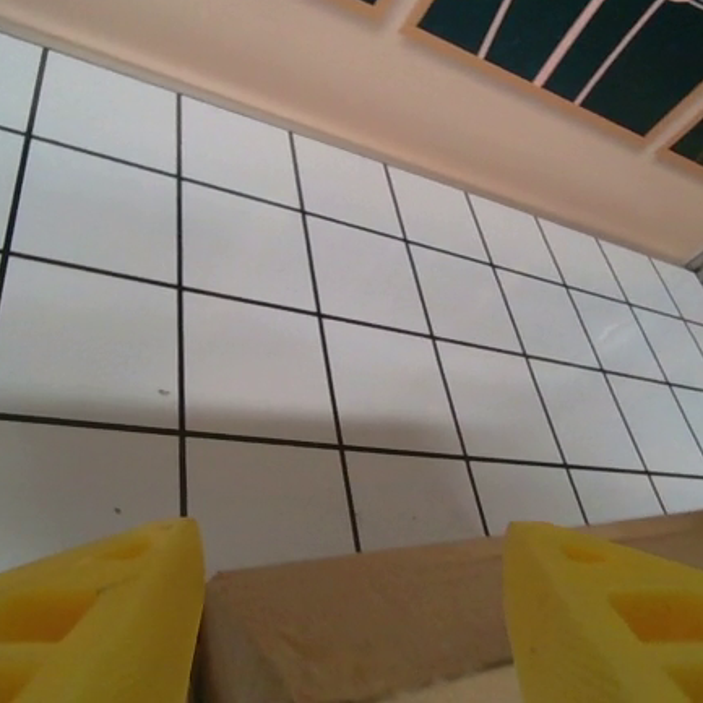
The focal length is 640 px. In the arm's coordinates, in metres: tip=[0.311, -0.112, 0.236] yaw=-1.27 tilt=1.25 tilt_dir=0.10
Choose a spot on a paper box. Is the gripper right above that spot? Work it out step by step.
Paper box: pixel (379, 621)
Spot straight below the gripper: (215, 641)
Offset right in the picture ≈ 0.034 m
Offset up in the picture ≈ 0.007 m
Picture right, in the arm's axes = (cos(yaw), sin(yaw)) = (cos(-1.27), sin(-1.27)) = (0.296, -0.955)
Picture up, in the arm's axes = (-sin(yaw), cos(yaw)) = (0.955, 0.296)
Move = offset right * picture right + offset up * picture up = 0.034 * (0.296, -0.955) + 0.007 * (0.955, 0.296) = (0.017, -0.030) m
Target = tip + move = (0.311, -0.112) + (0.017, -0.030) = (0.328, -0.142) m
Distance to move = sqrt(0.017^2 + (-0.030)^2) = 0.034 m
Lined up (within 0.02 m)? 0.034 >= 0.02, so no
